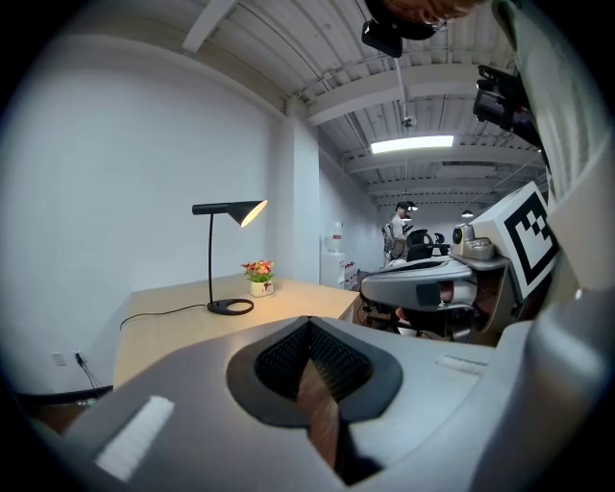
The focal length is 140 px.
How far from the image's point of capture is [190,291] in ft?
2.257

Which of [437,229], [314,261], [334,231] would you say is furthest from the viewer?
[437,229]

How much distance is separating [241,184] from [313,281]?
130.0 centimetres

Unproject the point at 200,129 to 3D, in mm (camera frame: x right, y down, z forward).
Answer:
(-840, -917, 800)

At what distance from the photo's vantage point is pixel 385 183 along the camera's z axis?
4229 millimetres

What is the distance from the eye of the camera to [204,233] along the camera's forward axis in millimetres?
939

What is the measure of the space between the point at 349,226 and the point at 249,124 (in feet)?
9.193

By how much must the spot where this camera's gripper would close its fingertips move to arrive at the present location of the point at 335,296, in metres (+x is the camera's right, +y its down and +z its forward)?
(0.140, 0.212, 0.613)

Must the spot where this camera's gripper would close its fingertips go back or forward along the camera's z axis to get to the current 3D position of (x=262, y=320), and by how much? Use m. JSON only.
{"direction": "forward", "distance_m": 0.380}

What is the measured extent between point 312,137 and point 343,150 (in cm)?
153.3

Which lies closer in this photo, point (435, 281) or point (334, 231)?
point (435, 281)

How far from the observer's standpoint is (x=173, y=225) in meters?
0.757

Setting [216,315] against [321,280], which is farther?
[321,280]

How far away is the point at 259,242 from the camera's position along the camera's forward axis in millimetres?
1374

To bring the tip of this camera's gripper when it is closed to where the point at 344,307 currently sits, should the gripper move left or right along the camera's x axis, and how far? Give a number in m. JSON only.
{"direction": "right", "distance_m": 0.154}

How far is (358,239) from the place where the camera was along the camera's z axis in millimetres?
3949

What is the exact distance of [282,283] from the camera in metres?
0.926

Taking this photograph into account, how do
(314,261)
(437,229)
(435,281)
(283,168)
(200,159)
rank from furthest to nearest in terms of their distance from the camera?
(437,229) > (314,261) > (283,168) > (200,159) > (435,281)

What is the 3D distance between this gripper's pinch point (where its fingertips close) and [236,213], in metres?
0.526

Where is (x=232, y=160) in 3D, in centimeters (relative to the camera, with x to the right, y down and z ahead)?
(-65.3, -73.6, 107.4)

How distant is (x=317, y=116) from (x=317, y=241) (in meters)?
1.637

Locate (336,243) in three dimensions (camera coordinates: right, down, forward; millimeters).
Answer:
(413, -27, 2003)

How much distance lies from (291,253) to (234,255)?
54.1 cm

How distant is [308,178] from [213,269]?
136.3 cm

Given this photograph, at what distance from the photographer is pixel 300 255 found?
150.8 cm

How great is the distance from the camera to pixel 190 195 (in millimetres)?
840

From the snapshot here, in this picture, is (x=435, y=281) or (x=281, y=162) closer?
(x=435, y=281)
